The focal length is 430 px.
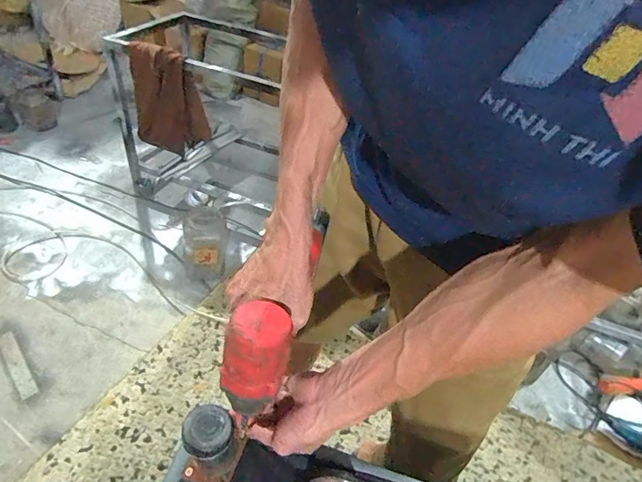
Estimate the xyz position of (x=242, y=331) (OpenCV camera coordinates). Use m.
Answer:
(-0.068, 0.079, 0.362)

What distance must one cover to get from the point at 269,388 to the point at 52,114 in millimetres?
2395

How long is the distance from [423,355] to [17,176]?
215.2cm

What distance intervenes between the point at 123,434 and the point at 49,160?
1515mm

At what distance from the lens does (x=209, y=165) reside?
6.841 ft

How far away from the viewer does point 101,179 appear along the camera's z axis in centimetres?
190.7

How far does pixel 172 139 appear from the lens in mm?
1512

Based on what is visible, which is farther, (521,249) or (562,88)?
(521,249)

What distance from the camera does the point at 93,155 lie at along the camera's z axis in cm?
203.9

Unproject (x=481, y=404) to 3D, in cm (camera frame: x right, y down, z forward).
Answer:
(19.1, 19.5, 49.7)

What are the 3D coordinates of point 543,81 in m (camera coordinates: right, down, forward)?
(0.086, -0.061, 0.169)

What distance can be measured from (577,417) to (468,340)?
124.1 cm

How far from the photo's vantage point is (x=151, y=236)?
167.8 centimetres

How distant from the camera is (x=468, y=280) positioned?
0.35 m

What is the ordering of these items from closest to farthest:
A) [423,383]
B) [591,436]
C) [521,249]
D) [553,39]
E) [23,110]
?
[553,39], [521,249], [423,383], [591,436], [23,110]

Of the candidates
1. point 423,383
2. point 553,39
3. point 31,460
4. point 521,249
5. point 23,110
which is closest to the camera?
point 553,39

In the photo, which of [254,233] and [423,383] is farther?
[254,233]

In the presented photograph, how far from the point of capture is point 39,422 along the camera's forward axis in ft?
3.50

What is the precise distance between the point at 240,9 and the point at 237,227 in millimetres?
1494

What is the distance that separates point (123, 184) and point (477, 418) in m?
1.78

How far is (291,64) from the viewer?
0.38 metres

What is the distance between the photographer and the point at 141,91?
57.04 inches

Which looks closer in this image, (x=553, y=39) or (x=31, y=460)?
(x=553, y=39)
